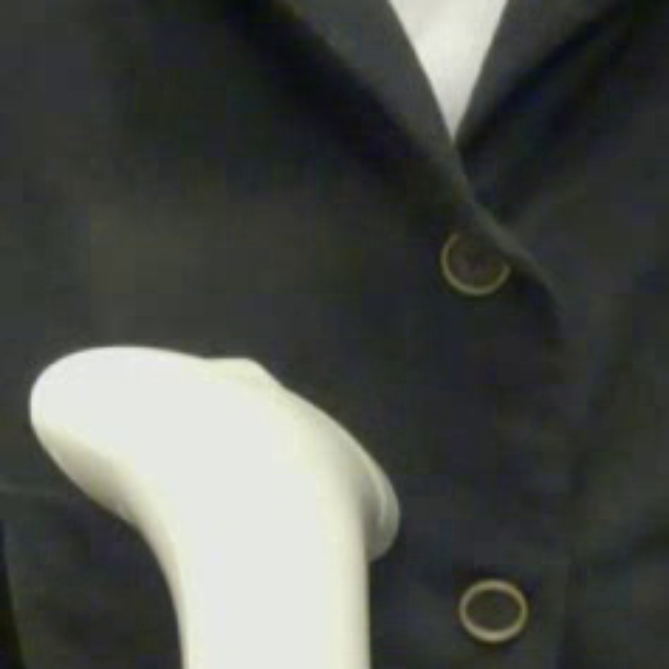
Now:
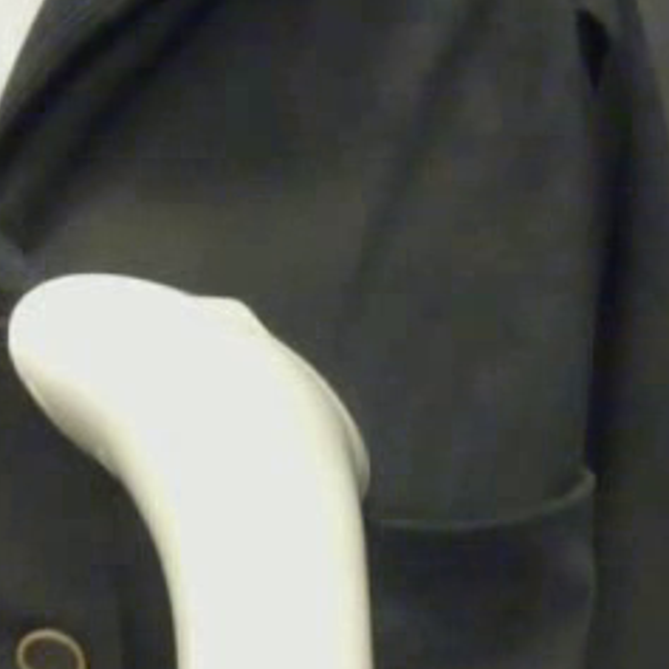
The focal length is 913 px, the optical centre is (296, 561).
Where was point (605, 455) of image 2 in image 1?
out of view
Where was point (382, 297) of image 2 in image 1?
out of view
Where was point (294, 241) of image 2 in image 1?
out of view
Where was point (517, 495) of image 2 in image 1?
out of view
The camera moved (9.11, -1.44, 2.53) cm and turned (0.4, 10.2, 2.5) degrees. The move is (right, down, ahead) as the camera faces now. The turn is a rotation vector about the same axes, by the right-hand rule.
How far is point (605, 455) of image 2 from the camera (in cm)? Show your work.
Same point in image 1: out of view, so can't triangulate
Depth ~ 33.5 cm
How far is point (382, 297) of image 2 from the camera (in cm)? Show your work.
Same point in image 1: out of view, so can't triangulate
Depth ~ 26.6 cm
